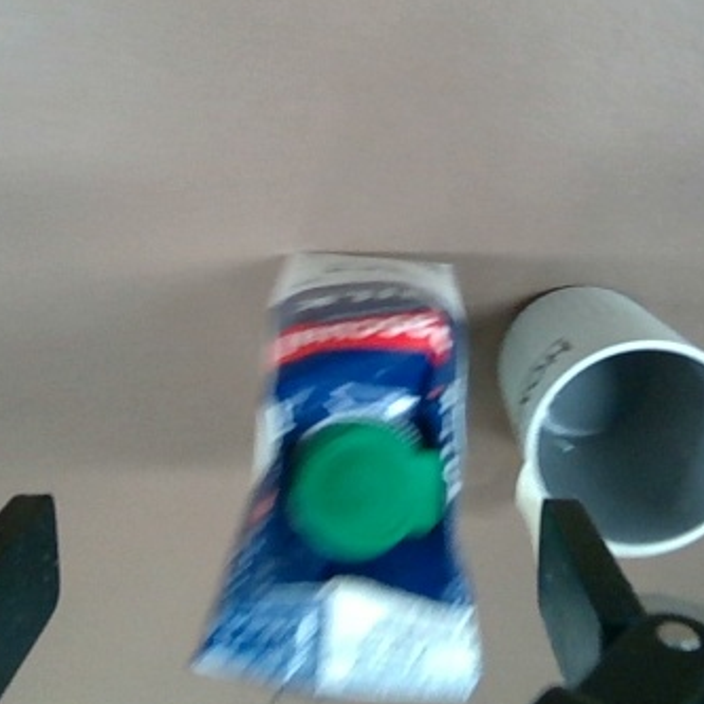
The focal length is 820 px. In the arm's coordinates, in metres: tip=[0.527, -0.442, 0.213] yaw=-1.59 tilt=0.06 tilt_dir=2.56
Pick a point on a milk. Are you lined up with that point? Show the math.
Milk: at (356, 565)
Spot straight below the gripper: (309, 483)
Offset right in the picture ≈ 0.010 m
Offset up in the picture ≈ -0.021 m
Picture right, in the arm's axes = (cos(yaw), sin(yaw)) = (cos(-1.59), sin(-1.59)) = (-0.019, -1.000)
Picture up, in the arm's axes = (-sin(yaw), cos(yaw)) = (1.000, -0.019)
Move = offset right * picture right + offset up * picture up = 0.010 * (-0.019, -1.000) + (-0.021) * (1.000, -0.019) = (-0.021, -0.010) m
Goal = tip + move = (0.527, -0.442) + (-0.021, -0.010) = (0.506, -0.452) m
Distance to move = sqrt((-0.021)^2 + (-0.010)^2) = 0.023 m
Lined up (within 0.02 m)? 0.023 >= 0.02, so no
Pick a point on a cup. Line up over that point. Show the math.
Cup: at (635, 423)
Spot straight below the gripper: (309, 483)
Offset right in the picture ≈ 0.131 m
Offset up in the picture ≈ -0.051 m, ignoring height (the point only appears above the landing spot because of the viewpoint)
Picture right, in the arm's axes = (cos(yaw), sin(yaw)) = (cos(-1.59), sin(-1.59)) = (-0.019, -1.000)
Picture up, in the arm's axes = (-sin(yaw), cos(yaw)) = (1.000, -0.019)
Move = offset right * picture right + offset up * picture up = 0.131 * (-0.019, -1.000) + (-0.051) * (1.000, -0.019) = (-0.053, -0.130) m
Goal = tip + move = (0.527, -0.442) + (-0.053, -0.130) = (0.474, -0.572) m
Distance to move = sqrt((-0.053)^2 + (-0.130)^2) = 0.140 m
Lined up before moving (within 0.02 m)? 0.140 >= 0.02, so no
